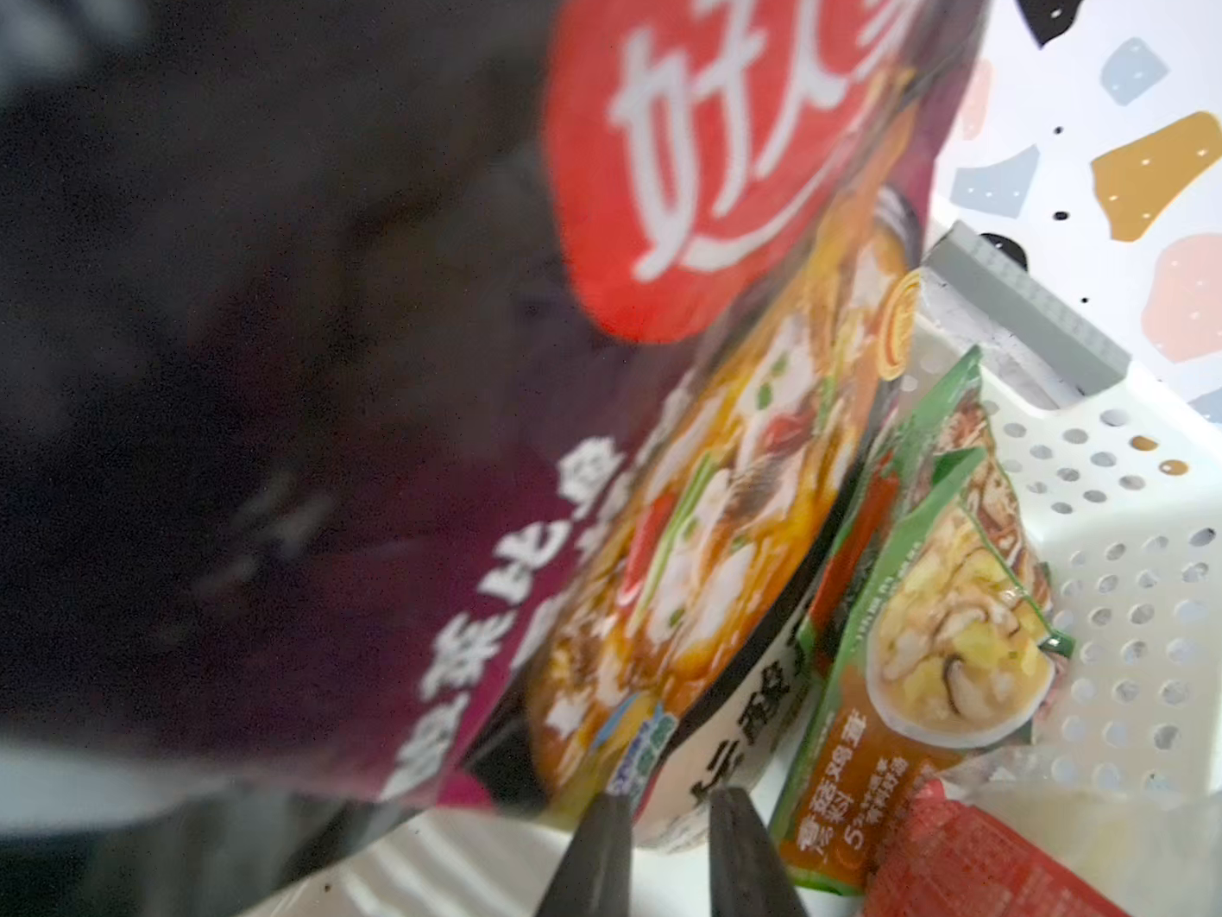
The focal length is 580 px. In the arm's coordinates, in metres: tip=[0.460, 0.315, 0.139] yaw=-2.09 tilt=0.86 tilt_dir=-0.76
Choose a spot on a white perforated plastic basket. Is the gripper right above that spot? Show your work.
White perforated plastic basket: at (1130, 547)
Spot straight below the gripper: (639, 800)
Offset right in the picture ≈ 0.211 m
Offset up in the picture ≈ 0.079 m
Picture right, in the arm's axes = (cos(yaw), sin(yaw)) = (cos(-2.09), sin(-2.09)) = (-0.496, -0.868)
Picture up, in the arm's axes = (-sin(yaw), cos(yaw)) = (0.868, -0.496)
Move = offset right × picture right + offset up × picture up = 0.211 × (-0.496, -0.868) + 0.079 × (0.868, -0.496) = (-0.036, -0.222) m
Target = tip + move = (0.460, 0.315) + (-0.036, -0.222) = (0.424, 0.093) m
Distance to move = √((-0.036)² + (-0.222)²) = 0.225 m
Lined up (within 0.02 m)? 0.225 ≥ 0.02, so no
